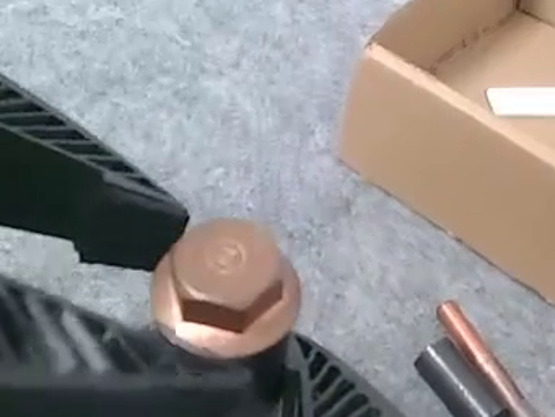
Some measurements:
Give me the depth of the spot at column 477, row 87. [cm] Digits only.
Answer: 39.9
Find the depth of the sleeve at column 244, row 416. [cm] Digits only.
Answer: 12.0
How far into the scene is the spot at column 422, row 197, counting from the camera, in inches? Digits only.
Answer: 13.0
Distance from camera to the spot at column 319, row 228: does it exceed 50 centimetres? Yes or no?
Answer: no
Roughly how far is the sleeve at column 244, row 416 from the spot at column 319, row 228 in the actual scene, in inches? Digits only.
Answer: 8.3
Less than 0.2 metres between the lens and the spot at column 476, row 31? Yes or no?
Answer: no
